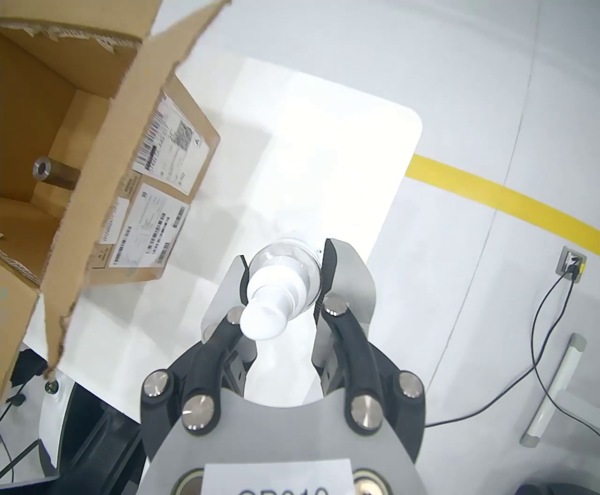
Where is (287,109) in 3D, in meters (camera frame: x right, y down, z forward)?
(-0.012, -0.200, 0.326)

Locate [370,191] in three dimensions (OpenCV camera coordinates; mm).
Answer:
(104, -76, 312)

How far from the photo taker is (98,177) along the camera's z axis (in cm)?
16.8

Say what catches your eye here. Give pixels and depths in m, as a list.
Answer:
- white cap [277, 291]: 0.085 m
- metal cylinder [51, 172]: 0.305 m

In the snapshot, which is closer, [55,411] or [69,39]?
[69,39]

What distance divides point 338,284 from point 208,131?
0.292 meters

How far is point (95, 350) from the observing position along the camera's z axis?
34.5 centimetres

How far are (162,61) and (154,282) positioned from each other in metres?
0.286

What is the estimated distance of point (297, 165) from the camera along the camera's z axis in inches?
12.64

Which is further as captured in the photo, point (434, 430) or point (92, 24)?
point (434, 430)

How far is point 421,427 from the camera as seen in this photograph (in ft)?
0.202

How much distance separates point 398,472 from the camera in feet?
0.166

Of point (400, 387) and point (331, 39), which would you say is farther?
point (331, 39)

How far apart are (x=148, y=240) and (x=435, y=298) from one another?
947 mm

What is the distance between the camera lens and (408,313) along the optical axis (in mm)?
864

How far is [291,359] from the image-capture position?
316 mm

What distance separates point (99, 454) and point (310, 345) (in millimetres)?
834

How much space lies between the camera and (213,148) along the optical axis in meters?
0.321
